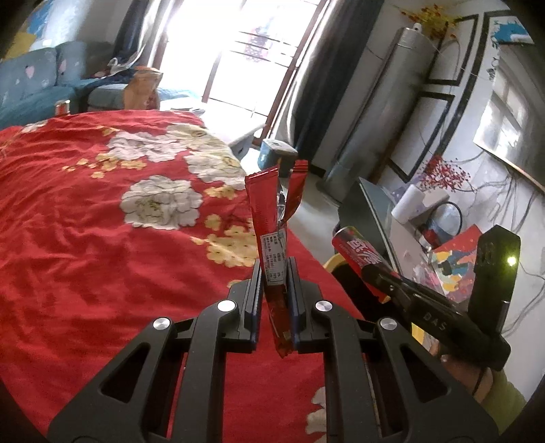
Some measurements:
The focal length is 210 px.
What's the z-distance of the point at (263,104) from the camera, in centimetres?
around 204.5 centimetres

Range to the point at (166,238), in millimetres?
around 206 millimetres

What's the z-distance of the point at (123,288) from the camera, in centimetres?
around 14.6 centimetres

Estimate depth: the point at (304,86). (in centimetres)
around 153.3 centimetres

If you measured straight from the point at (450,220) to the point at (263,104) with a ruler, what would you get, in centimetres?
around 203.2 centimetres

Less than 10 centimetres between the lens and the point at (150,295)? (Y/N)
N

